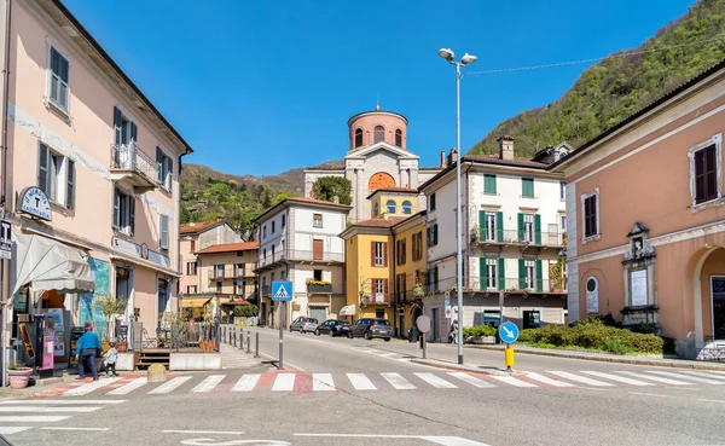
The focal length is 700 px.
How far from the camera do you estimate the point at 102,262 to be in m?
21.8

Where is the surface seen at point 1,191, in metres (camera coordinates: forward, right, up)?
(15.58, -8.07, 0.70)

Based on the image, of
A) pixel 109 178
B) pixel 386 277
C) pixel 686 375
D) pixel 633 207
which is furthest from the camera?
pixel 386 277

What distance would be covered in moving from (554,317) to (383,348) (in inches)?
694

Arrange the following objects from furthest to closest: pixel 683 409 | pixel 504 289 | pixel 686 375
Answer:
pixel 504 289 → pixel 686 375 → pixel 683 409

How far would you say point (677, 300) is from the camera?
2455cm

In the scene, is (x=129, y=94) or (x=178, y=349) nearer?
(x=178, y=349)

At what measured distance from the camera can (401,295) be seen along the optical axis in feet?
177

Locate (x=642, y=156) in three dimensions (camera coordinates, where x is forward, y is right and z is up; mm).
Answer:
(27156, 10913, 2593)

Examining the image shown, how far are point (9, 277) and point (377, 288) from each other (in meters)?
43.4

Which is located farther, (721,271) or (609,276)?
(609,276)

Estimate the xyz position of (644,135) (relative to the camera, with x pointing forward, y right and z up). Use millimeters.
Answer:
(27000, 10944, 3375)

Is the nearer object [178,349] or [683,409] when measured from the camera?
[683,409]

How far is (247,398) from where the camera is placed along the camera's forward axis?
13.4 m

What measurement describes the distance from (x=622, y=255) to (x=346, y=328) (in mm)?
23677

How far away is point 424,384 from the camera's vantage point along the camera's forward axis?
612 inches

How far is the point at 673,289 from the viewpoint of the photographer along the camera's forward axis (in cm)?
2478

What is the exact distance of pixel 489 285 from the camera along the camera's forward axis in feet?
143

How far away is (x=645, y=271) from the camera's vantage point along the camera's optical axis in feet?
86.7

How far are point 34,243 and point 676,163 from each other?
2092cm

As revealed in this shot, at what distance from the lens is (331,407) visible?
38.7 feet

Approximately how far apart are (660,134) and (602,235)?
5.62m

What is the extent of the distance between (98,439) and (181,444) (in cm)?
122
